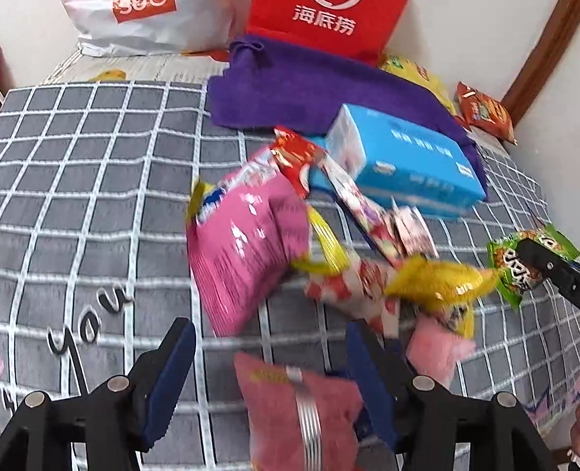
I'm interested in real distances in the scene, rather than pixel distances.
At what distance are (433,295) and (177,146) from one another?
24.7cm

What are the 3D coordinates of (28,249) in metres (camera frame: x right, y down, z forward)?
(-0.185, 0.008, 0.157)

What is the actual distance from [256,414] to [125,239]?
0.471 ft

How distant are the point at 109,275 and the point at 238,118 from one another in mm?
188

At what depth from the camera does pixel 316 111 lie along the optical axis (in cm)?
28.8

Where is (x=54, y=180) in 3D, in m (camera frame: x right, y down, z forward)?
(-0.197, -0.050, 0.196)

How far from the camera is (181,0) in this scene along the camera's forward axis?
292 millimetres

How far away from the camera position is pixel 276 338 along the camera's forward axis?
182 mm

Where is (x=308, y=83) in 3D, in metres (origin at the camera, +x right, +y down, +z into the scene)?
(0.029, -0.217, 0.394)

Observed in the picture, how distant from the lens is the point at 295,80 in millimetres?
390

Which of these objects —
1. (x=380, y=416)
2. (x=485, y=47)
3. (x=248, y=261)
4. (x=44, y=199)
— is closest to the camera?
(x=380, y=416)

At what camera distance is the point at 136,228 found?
0.643 ft

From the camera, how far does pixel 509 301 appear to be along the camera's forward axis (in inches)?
8.16

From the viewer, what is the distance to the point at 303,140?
0.893 ft

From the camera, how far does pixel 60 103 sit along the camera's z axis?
23.8 cm

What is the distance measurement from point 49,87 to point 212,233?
0.29 metres

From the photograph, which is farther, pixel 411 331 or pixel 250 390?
pixel 411 331

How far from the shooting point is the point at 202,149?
26.3cm

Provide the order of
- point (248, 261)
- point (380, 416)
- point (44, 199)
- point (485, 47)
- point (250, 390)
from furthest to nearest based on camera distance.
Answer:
1. point (485, 47)
2. point (44, 199)
3. point (248, 261)
4. point (250, 390)
5. point (380, 416)

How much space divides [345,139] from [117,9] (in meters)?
0.36

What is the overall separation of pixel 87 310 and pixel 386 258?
0.23 metres

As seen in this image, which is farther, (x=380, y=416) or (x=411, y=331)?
(x=411, y=331)

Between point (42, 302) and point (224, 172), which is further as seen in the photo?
point (224, 172)
